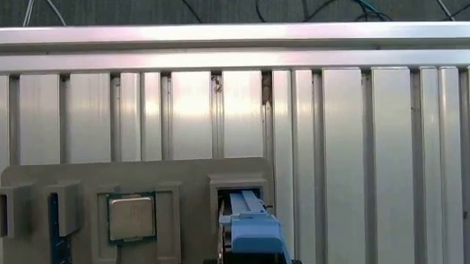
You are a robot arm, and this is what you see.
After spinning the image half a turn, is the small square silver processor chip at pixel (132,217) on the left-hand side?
no
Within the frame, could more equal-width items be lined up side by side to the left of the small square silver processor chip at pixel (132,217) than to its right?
no
